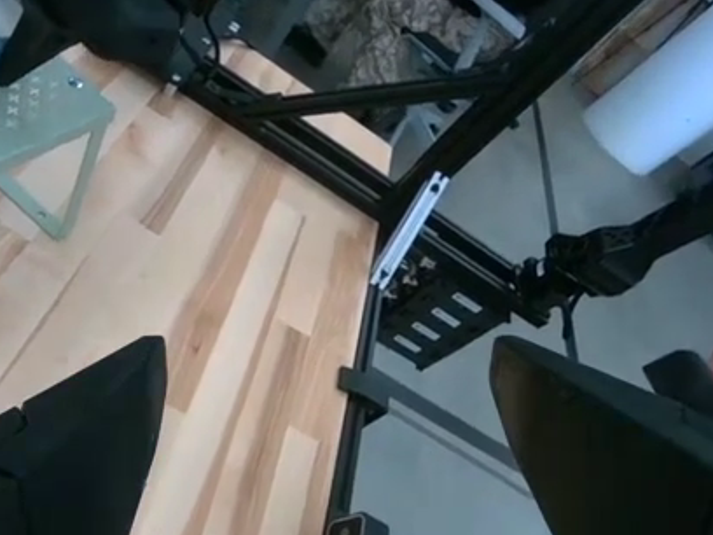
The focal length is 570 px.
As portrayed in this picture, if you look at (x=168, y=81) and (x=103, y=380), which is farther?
(x=168, y=81)

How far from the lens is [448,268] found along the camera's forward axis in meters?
0.805

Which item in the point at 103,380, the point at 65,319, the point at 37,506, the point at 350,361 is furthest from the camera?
the point at 350,361

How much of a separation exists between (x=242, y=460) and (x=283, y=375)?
10.6cm

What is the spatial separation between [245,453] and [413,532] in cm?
123.2

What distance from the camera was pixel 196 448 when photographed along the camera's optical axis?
1.579 feet

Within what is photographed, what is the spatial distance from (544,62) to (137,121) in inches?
18.46

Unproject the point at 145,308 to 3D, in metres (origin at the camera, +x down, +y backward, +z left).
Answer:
(0.040, -0.529, 0.205)

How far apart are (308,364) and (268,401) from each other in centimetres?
7.2

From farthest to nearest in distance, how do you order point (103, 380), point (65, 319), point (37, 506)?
point (65, 319) > point (103, 380) > point (37, 506)

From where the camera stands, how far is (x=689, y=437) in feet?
0.234

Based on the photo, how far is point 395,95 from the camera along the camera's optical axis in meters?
0.714

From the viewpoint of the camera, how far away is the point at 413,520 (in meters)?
1.602

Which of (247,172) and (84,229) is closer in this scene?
(84,229)

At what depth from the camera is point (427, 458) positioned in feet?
5.860

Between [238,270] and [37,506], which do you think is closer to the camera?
[37,506]

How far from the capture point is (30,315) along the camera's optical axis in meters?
0.454

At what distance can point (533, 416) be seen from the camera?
0.317 ft

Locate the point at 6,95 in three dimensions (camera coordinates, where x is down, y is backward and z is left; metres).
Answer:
(-0.110, -0.333, 0.222)

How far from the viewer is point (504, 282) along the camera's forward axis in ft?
2.687

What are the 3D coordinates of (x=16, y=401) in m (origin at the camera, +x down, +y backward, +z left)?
(0.104, -0.407, 0.264)

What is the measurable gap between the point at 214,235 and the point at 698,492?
61.0cm

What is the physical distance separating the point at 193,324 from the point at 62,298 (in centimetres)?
12.7
